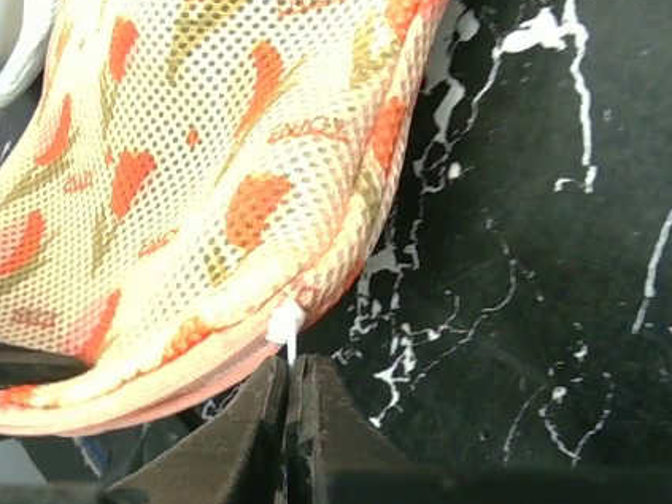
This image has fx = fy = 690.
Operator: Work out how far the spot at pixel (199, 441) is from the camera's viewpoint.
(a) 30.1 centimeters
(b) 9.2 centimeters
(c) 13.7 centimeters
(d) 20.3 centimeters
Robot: b
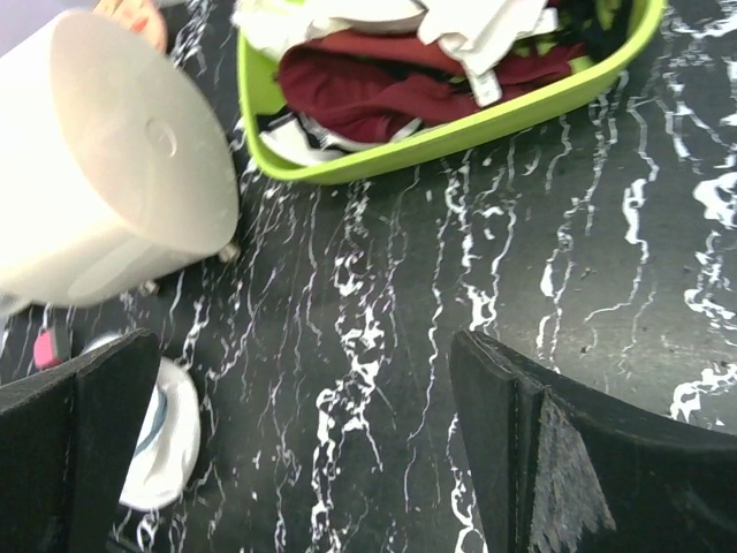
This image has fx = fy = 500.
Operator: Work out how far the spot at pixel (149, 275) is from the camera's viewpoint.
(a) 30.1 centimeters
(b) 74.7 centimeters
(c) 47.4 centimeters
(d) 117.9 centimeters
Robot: c
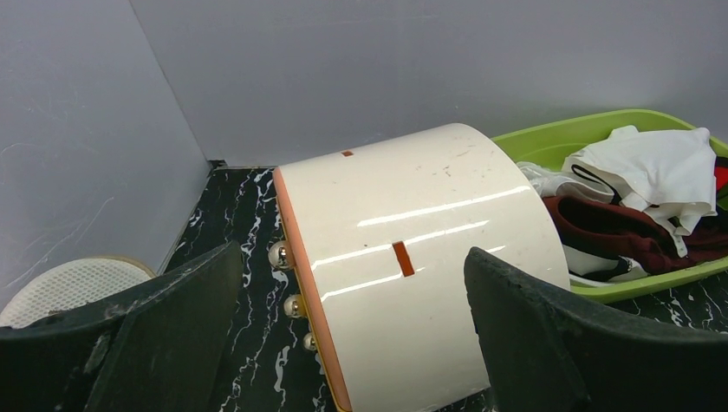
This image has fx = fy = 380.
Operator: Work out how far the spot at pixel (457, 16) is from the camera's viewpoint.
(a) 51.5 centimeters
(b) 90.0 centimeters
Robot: a
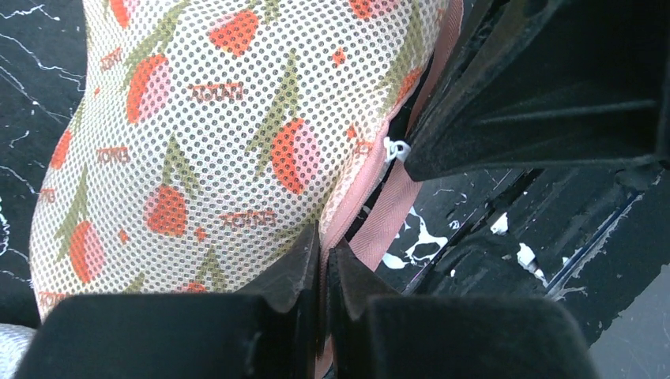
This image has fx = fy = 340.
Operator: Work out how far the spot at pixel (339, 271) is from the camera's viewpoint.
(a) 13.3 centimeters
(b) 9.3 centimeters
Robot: b
